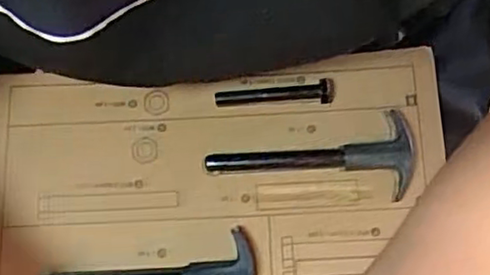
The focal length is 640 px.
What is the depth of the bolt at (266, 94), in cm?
42.0
